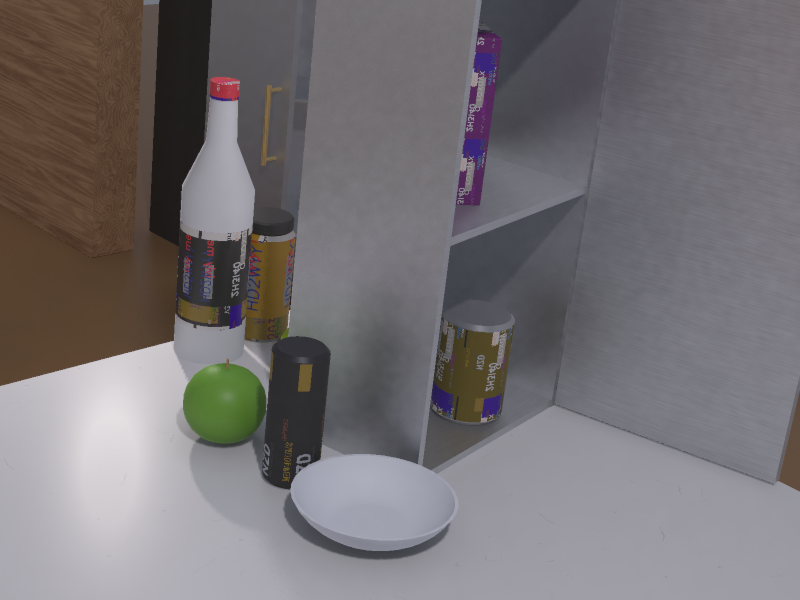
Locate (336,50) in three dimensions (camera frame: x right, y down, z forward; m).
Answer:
(-0.056, -0.221, 1.303)

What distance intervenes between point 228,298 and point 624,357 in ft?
1.370

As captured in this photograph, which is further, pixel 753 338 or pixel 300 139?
pixel 300 139

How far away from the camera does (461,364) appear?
1462 millimetres

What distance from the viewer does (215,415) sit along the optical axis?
1.374 metres

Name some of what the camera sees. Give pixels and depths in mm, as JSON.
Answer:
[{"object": "bottle", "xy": [215, 239], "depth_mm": 1519}, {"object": "bowl", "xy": [374, 501], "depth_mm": 1337}]

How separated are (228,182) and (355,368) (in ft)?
0.848

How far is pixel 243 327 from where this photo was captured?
1588mm

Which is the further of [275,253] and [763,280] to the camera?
[275,253]

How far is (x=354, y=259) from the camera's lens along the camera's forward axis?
1351mm

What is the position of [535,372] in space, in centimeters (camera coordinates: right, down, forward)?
(14.4, 7.7, 156.7)

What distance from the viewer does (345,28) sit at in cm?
129.1

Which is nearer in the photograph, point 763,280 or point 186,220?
point 763,280

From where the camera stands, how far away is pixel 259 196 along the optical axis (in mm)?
3013

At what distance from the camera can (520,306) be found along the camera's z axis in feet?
5.110

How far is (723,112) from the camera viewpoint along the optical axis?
137.8 cm

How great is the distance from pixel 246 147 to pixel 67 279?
85.2 cm

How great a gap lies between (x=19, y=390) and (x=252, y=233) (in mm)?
300
